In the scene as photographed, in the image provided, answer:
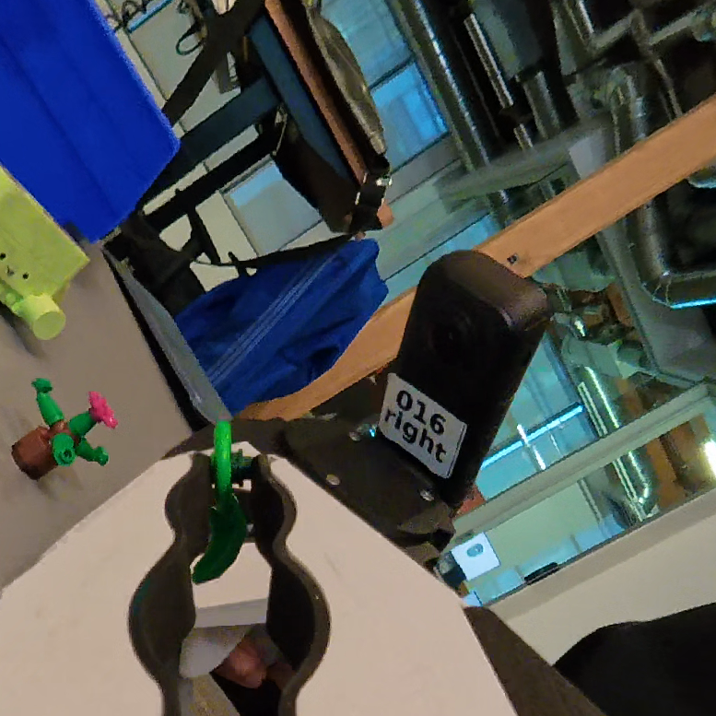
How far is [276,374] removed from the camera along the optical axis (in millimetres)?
2426

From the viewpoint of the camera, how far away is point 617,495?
462.0 cm

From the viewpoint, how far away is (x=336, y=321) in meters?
2.456

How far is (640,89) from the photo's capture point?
4.175 metres

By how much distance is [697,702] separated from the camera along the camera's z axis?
34.3cm

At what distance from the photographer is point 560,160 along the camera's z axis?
15.122ft

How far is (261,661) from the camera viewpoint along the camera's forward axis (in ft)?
0.893

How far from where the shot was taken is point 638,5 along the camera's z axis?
4347 millimetres

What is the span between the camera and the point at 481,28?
5.616m
